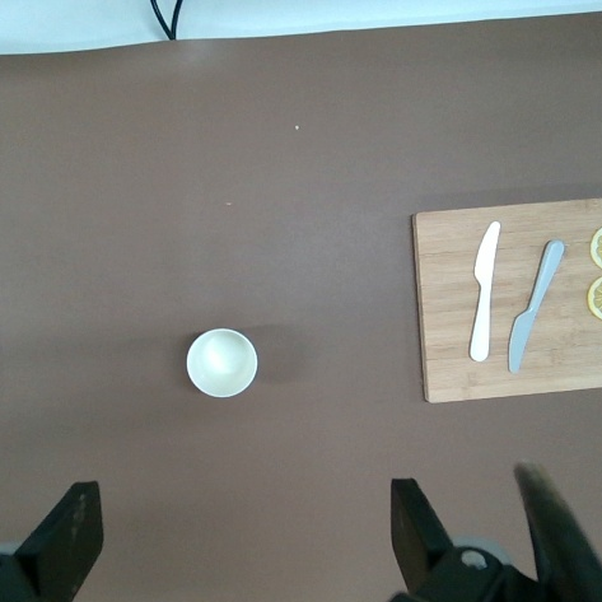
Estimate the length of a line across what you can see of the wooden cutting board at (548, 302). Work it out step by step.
Physical size: about 23.8 cm
Edges: (541, 202), (556, 391)
Apparent size = sqrt((556 - 541)^2 + (391 - 202)^2) = 190 px
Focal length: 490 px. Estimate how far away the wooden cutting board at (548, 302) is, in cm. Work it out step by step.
Depth = focal length * physical size / apparent size = 490 * 23.8 / 190 = 61.4 cm
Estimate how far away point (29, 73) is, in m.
0.594
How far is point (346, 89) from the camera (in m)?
0.606
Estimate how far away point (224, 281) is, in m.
0.615
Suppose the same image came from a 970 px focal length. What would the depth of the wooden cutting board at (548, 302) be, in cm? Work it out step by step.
Depth = focal length * physical size / apparent size = 970 * 23.8 / 190 = 121.5 cm
